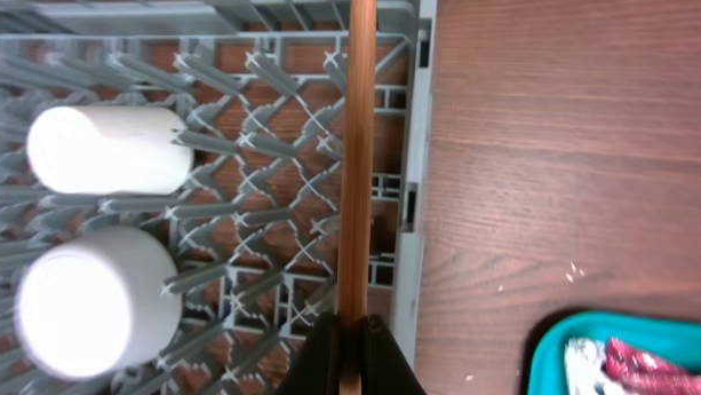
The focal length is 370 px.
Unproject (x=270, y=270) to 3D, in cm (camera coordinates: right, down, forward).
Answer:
(-6.7, 6.2, 31.3)

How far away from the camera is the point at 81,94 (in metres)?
0.353

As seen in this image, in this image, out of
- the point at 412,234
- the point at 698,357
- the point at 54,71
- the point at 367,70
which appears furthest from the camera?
the point at 54,71

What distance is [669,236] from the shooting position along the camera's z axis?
280 mm

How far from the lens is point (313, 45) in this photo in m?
0.321

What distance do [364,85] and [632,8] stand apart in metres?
0.316

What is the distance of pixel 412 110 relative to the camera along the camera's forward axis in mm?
214

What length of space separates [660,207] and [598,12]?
159 mm

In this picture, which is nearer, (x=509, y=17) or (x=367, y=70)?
(x=367, y=70)

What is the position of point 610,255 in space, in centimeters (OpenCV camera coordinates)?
(20.3, 4.6, 28.8)

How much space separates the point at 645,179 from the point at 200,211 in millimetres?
341

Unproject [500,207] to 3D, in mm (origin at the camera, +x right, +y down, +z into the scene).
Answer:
(122, 8, 303)

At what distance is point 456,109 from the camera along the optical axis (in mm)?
309

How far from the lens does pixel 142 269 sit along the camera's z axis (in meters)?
0.279

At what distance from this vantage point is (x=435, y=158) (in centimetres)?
31.3

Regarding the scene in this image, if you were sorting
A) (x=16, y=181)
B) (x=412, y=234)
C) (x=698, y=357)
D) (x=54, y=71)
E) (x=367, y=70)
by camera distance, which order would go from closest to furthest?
(x=367, y=70)
(x=412, y=234)
(x=698, y=357)
(x=54, y=71)
(x=16, y=181)

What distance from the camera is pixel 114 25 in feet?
1.052

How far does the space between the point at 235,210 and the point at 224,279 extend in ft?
0.204

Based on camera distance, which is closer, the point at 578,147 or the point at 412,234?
the point at 412,234

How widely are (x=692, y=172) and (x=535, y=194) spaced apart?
11.2 cm

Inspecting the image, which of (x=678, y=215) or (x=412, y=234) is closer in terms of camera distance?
(x=412, y=234)

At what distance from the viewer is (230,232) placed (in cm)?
33.7

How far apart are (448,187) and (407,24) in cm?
13.1
